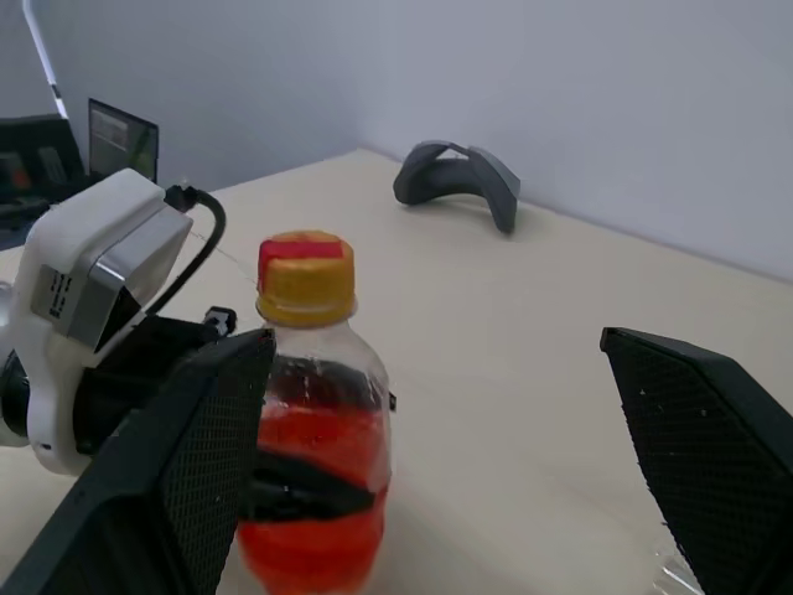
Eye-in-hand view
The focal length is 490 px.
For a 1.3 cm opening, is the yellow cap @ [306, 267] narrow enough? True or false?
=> false
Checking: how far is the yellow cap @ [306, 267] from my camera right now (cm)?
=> 13.7 cm
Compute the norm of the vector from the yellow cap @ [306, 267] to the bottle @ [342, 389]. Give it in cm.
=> 4.3 cm
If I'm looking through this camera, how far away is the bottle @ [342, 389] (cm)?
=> 15.6 cm
